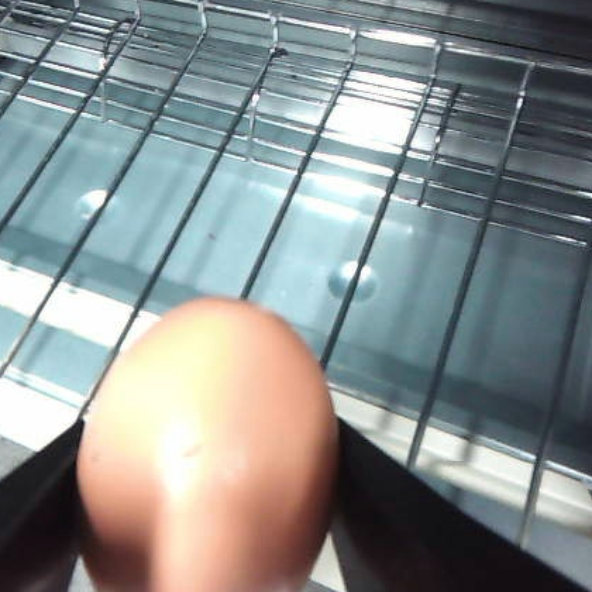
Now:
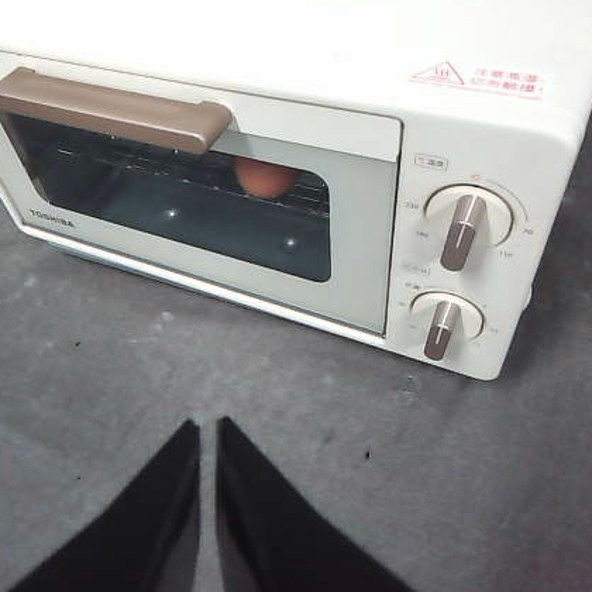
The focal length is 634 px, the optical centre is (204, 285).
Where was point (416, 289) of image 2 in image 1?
out of view
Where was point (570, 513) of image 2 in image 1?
out of view
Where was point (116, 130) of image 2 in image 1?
out of view
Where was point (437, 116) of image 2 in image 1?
out of view
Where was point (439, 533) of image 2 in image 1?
out of view
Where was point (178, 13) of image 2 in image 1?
out of view
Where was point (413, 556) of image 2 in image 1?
out of view
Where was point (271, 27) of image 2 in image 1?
out of view
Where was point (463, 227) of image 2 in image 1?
out of view
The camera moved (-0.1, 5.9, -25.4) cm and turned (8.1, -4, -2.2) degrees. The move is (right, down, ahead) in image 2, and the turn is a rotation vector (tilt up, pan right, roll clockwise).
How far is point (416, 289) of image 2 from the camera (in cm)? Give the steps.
In image 1: out of view, so can't triangulate
Depth by eye ≈ 33.3 cm
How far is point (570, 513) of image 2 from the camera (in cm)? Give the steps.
In image 1: out of view, so can't triangulate
Depth by eye ≈ 34.0 cm
